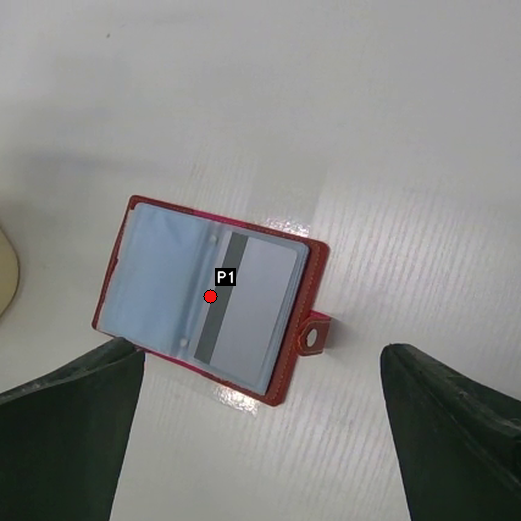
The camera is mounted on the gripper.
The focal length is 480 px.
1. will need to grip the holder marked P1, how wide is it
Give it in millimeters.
About 101 mm.
